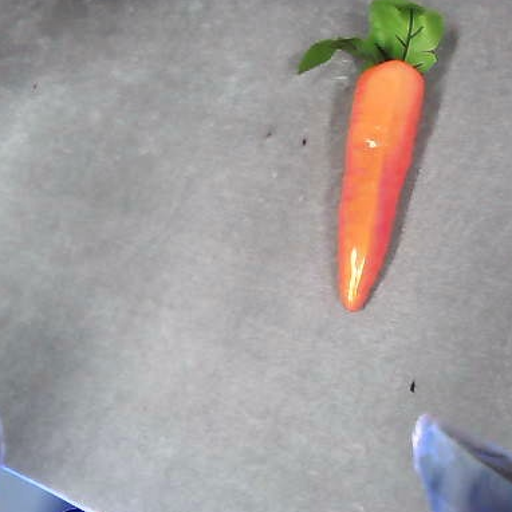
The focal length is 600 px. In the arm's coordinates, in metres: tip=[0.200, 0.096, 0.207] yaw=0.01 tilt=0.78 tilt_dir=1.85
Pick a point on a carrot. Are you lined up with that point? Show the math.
Carrot: at (397, 50)
Going straight down, the gripper lands at: (304, 505)
Offset right in the image ~ 0.067 m
Offset up in the image ~ 0.247 m
Image right, in the arm's axes = (cos(yaw), sin(yaw)) = (cos(0.01), sin(0.01)) = (1.000, 0.010)
Image up, in the arm's axes = (-sin(yaw), cos(yaw)) = (-0.010, 1.000)
Move = offset right * image right + offset up * image up = 0.067 * (1.000, 0.010) + 0.247 * (-0.010, 1.000) = (0.065, 0.248) m
Target = tip + move = (0.200, 0.096) + (0.065, 0.248) = (0.265, 0.344) m
Distance to move = sqrt(0.065**2 + 0.248**2) = 0.256 m
Lined up (within 0.02 m)? 0.256 >= 0.02, so no
